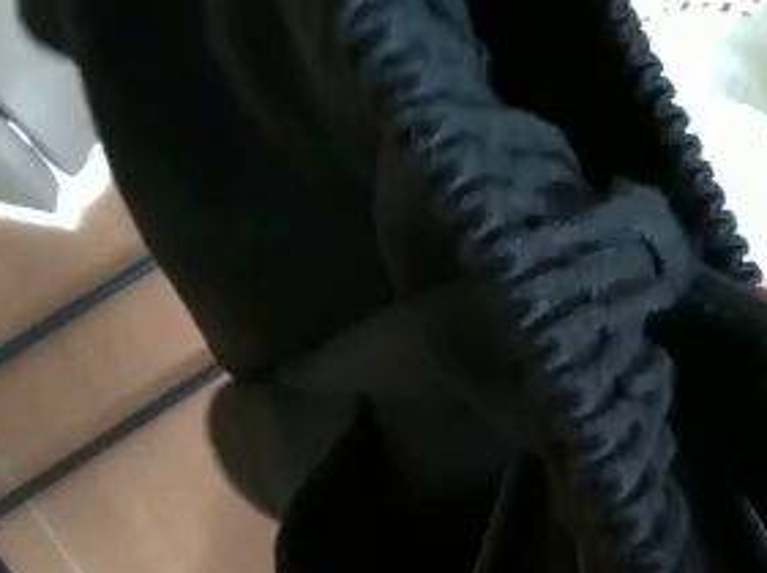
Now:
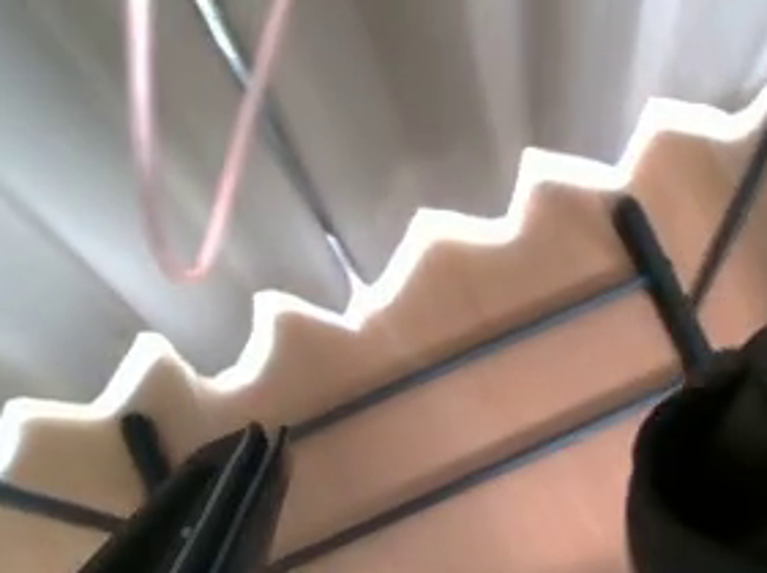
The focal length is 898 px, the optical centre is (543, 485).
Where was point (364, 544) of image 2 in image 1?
[122, 449]
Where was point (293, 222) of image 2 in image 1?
out of view
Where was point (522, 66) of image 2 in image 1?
out of view
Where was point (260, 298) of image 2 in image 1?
out of view
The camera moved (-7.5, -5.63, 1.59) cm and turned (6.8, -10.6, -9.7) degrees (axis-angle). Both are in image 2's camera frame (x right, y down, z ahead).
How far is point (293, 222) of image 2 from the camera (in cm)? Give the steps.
In image 1: out of view, so can't triangulate
Estimated depth ≈ 102.6 cm
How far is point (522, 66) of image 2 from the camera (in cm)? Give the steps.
In image 1: out of view, so can't triangulate
Estimated depth ≈ 101.2 cm
